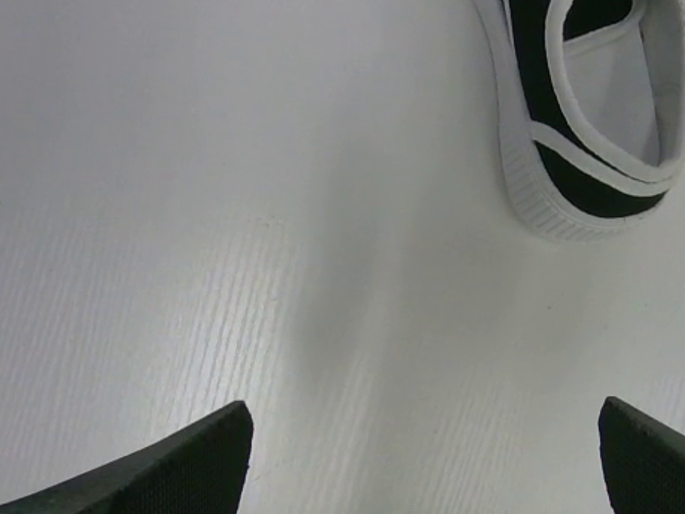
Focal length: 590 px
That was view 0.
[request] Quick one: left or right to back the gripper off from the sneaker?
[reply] left
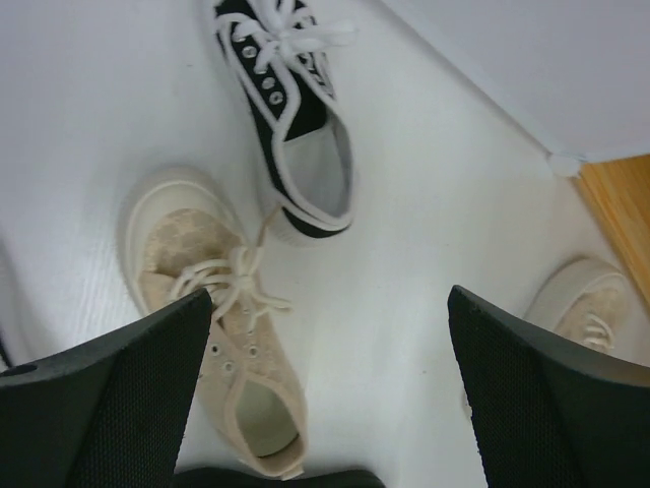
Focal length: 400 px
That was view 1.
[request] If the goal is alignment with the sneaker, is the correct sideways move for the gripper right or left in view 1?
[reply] right
